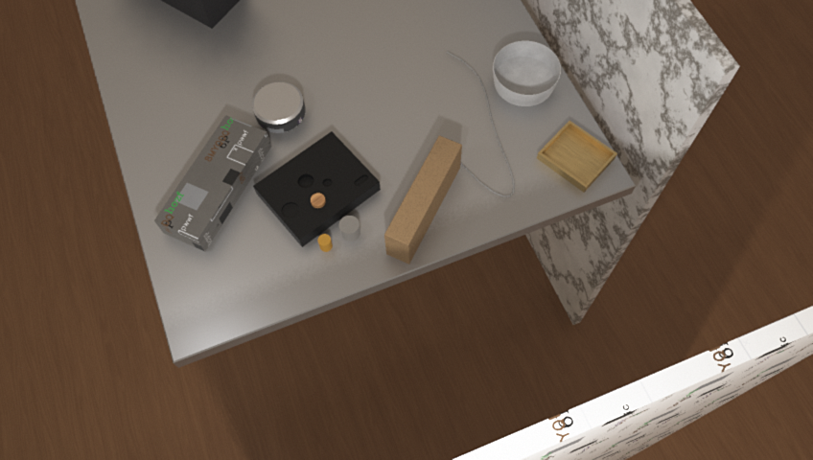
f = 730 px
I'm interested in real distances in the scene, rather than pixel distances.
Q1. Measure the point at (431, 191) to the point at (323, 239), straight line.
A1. Roughly 18.1 cm.

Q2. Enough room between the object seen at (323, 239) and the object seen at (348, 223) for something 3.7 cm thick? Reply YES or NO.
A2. NO.

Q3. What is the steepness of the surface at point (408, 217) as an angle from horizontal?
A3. Roughly 0 degrees.

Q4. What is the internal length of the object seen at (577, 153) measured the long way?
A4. Roughly 8.7 cm.

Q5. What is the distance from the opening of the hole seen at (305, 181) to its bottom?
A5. Roughly 0.9 cm.

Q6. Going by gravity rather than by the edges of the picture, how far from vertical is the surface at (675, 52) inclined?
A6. Roughly 0 degrees.

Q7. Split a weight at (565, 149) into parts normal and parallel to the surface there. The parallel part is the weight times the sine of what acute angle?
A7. Roughly 0 degrees.

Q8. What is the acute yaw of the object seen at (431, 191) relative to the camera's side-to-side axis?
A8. Roughly 64 degrees.

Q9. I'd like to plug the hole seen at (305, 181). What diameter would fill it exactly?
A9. Roughly 2.5 cm.

